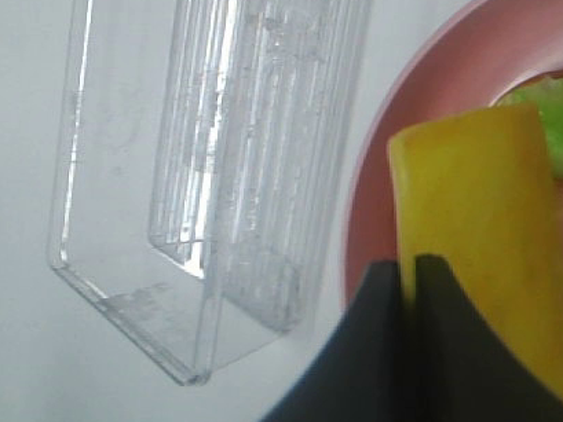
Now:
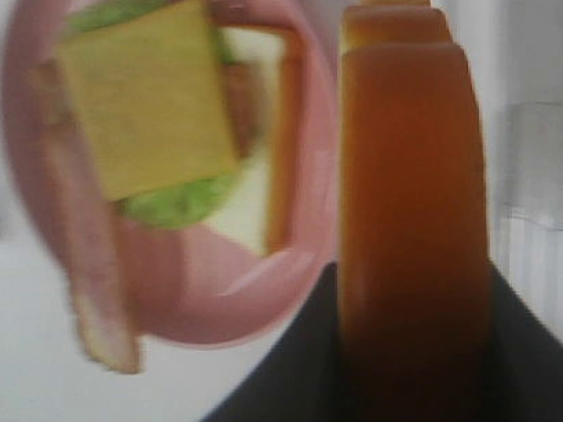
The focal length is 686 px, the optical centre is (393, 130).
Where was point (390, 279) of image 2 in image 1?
moved
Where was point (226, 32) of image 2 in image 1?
out of view
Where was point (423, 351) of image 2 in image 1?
moved
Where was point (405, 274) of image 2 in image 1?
moved
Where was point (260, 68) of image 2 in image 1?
out of view
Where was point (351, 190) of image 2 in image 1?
moved
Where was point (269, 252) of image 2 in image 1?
out of view
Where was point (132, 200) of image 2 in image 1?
hidden
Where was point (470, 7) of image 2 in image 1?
out of view
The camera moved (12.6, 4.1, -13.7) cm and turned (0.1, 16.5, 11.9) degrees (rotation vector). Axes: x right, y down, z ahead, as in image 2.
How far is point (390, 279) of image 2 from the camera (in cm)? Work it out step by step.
Same point in image 1: it moved, so can't triangulate
Estimated depth ~ 8.1 cm
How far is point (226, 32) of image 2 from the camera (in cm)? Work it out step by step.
Same point in image 1: out of view, so can't triangulate
Estimated depth ~ 31.2 cm
